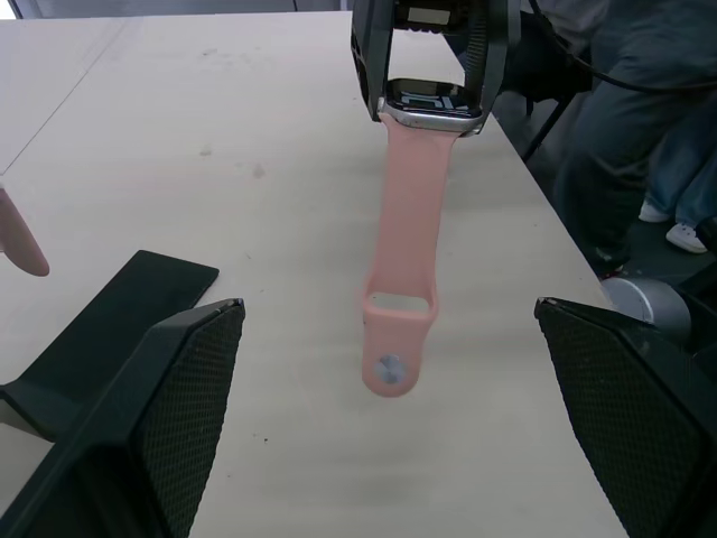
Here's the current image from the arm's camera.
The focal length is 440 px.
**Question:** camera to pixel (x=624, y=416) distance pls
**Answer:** 71 millimetres

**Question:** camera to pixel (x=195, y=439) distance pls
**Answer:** 73 millimetres

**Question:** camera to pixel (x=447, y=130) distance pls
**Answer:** 155 millimetres

